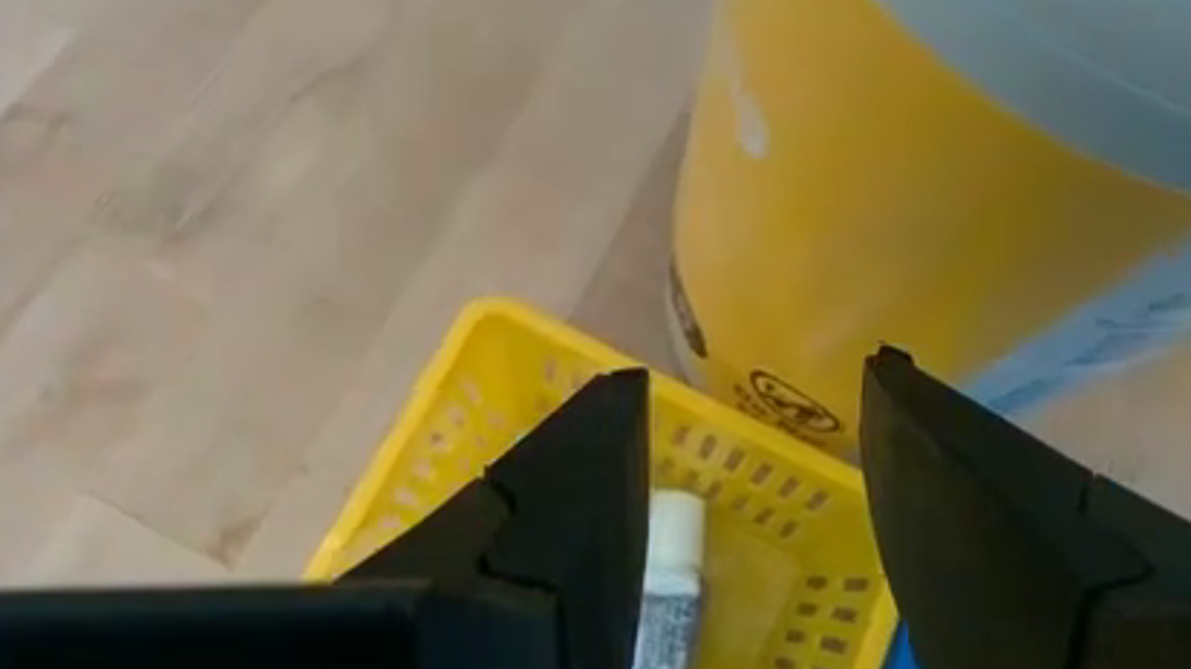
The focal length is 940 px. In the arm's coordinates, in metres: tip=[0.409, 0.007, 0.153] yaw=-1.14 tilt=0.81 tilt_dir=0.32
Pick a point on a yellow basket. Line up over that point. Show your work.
Yellow basket: pixel (800, 624)
Spot straight below the gripper: (639, 556)
Offset right in the picture ≈ 0.038 m
Offset up in the picture ≈ -0.018 m
Picture right, in the arm's axes = (cos(yaw), sin(yaw)) = (cos(-1.14), sin(-1.14)) = (0.418, -0.909)
Picture up, in the arm's axes = (-sin(yaw), cos(yaw)) = (0.909, 0.418)
Move = offset right × picture right + offset up × picture up = 0.038 × (0.418, -0.909) + (-0.018) × (0.909, 0.418) = (0.000, -0.042) m
Goal = tip + move = (0.409, 0.007) + (0.000, -0.042) = (0.409, -0.035) m
Distance to move = √(0.000² + (-0.042)²) = 0.042 m
Lined up before the move (within 0.02 m)? 0.042 ≥ 0.02, so no
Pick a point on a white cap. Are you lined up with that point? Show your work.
White cap: pixel (676, 508)
Spot straight below the gripper: (639, 556)
Offset right in the picture ≈ 0.008 m
Offset up in the picture ≈ 0.010 m
Picture right, in the arm's axes = (cos(yaw), sin(yaw)) = (cos(-1.14), sin(-1.14)) = (0.418, -0.909)
Picture up, in the arm's axes = (-sin(yaw), cos(yaw)) = (0.909, 0.418)
Move = offset right × picture right + offset up × picture up = 0.008 × (0.418, -0.909) + 0.010 × (0.909, 0.418) = (0.012, -0.003) m
Goal = tip + move = (0.409, 0.007) + (0.012, -0.003) = (0.421, 0.004) m
Distance to move = √(0.012² + (-0.003)²) = 0.012 m
Lined up (within 0.02 m)? 0.012 < 0.02, so yes
